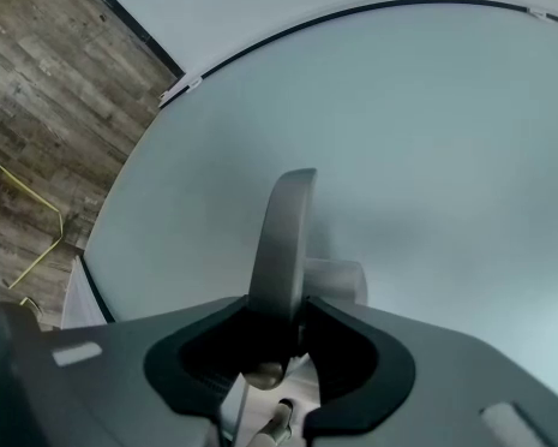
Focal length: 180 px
> Say the depth of the spot at 124,148. [cm] Tell me briefly.
The spot at 124,148 sits 70 cm from the camera.
> Say the depth of the spot at 149,117. [cm] Tell me briefly.
The spot at 149,117 sits 78 cm from the camera.
> Say the depth of the spot at 130,132. [cm] Tell me briefly.
The spot at 130,132 sits 71 cm from the camera.
> Say the depth of the spot at 157,71. [cm] Tell me briefly.
The spot at 157,71 sits 75 cm from the camera.
> Say the depth of the spot at 197,89. [cm] Tell me briefly.
The spot at 197,89 sits 60 cm from the camera.
> Say the depth of the spot at 232,59. [cm] Tell me briefly.
The spot at 232,59 sits 54 cm from the camera.
> Give the depth of the spot at 148,69 relative to the camera. [cm] Tell me briefly.
The spot at 148,69 appears at a camera distance of 70 cm.
> Judging from the image, how far is the spot at 124,148 from the spot at 149,117 in cm? Tell me briefly.
The distance from the spot at 124,148 to the spot at 149,117 is 23 cm.
